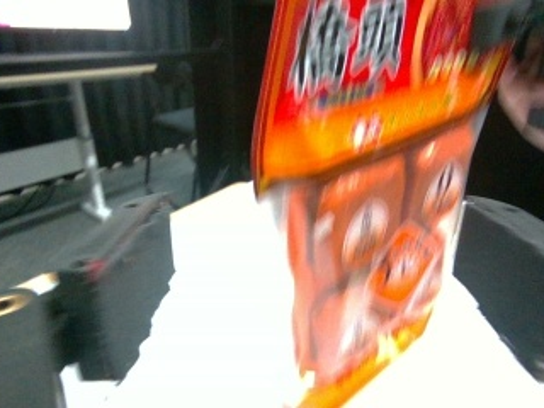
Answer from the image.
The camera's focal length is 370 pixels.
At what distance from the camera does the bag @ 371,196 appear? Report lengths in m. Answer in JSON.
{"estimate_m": 0.194}
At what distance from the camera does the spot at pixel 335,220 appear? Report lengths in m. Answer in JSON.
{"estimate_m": 0.184}
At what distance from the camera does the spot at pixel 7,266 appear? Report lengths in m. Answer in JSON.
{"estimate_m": 1.483}
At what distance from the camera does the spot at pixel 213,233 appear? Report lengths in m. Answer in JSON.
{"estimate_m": 0.545}
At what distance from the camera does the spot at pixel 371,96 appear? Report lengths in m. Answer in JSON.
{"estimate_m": 0.165}
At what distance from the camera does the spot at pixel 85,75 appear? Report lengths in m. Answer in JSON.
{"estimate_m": 1.093}
